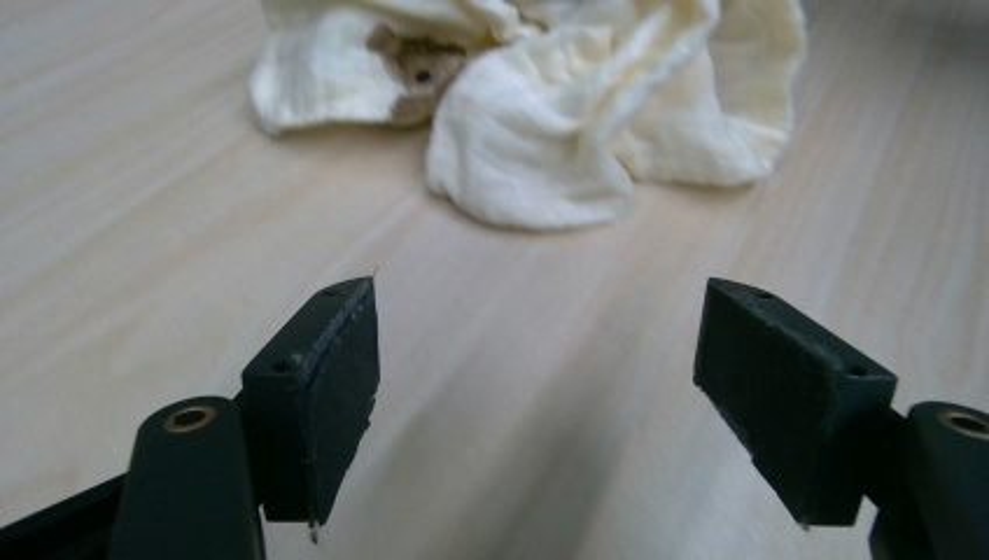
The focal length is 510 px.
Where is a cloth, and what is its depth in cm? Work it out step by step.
Position in the image: (591, 96)
Edges: (257, 114), (791, 114)
Apparent size = 791 - 257 = 534 px
Real size: about 18.9 cm
Distance from the camera = focal length * real size / apparent size = 510 * 18.9 / 534 = 18.1 cm
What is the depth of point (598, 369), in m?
0.134
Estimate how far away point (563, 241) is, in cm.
15.5
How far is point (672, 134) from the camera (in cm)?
17.4
